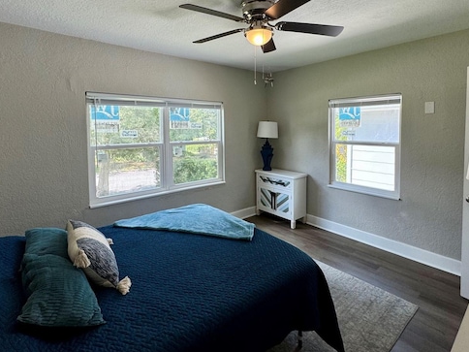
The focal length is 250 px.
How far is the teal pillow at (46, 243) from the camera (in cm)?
156.1
